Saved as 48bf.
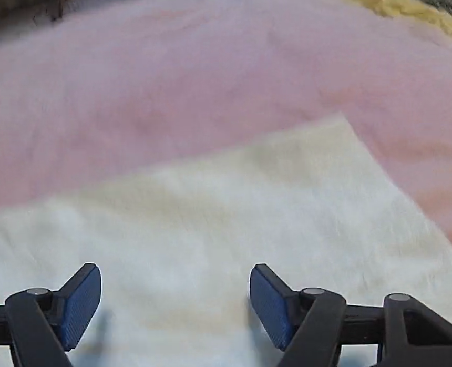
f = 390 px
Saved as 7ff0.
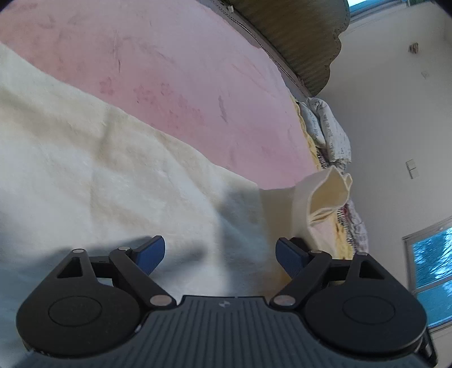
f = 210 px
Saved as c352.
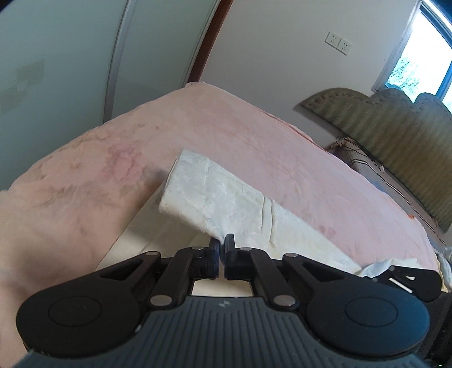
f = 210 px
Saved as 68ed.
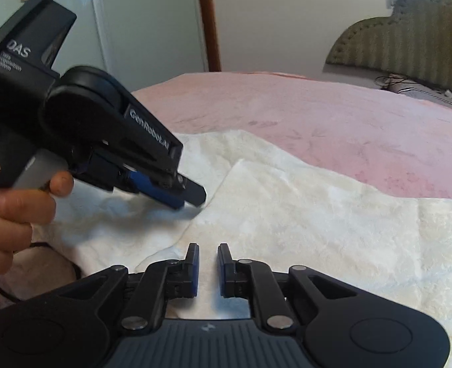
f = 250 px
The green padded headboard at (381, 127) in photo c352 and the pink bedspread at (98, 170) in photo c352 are 162.0 cm apart.
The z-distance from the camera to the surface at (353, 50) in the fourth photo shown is 110.7 cm.
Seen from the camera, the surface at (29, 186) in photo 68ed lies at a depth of 12.4 cm.
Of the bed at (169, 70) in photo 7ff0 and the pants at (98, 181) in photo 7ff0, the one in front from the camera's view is the pants.
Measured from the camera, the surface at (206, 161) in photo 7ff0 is 22.1 cm away.
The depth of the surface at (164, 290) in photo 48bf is 18.9 cm.
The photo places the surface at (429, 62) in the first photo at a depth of 36.0 cm.
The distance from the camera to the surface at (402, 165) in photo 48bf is 24.4 cm.
